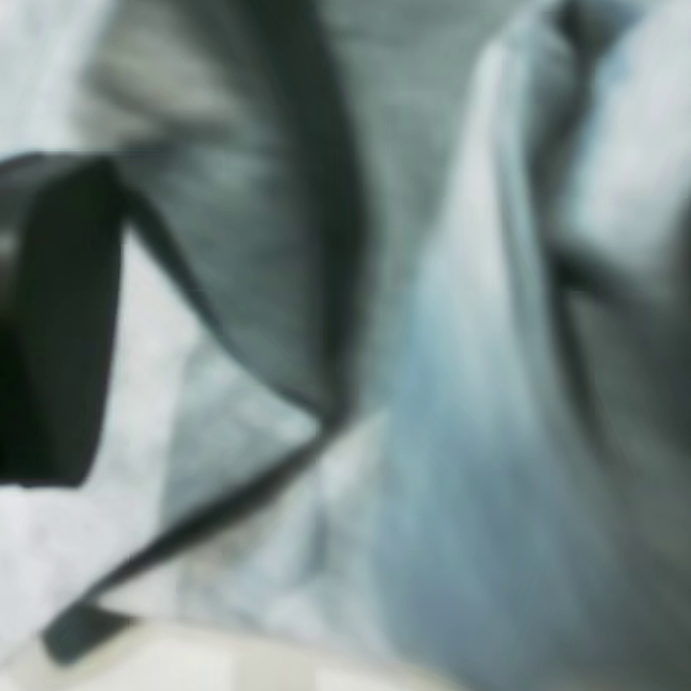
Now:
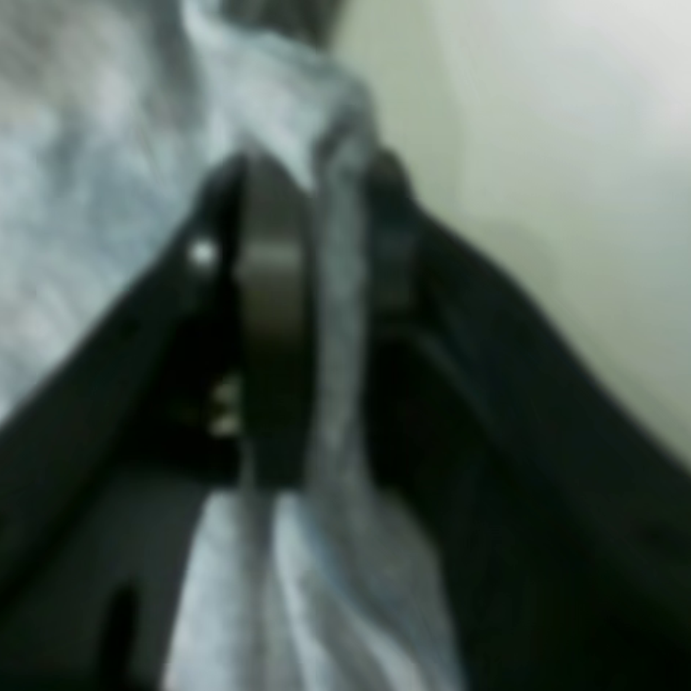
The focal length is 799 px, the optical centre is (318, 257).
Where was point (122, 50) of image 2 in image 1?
out of view
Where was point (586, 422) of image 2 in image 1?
on the gripper
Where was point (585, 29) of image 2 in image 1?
out of view
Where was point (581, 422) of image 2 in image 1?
on the gripper
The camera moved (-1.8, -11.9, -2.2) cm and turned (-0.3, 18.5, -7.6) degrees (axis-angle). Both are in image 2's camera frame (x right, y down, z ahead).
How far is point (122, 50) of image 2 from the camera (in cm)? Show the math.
In image 1: out of view, so can't triangulate
Depth by eye ≈ 11.9 cm
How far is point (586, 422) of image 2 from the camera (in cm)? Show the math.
In image 1: it moves with the camera, so can't triangulate
Depth by eye ≈ 7.0 cm
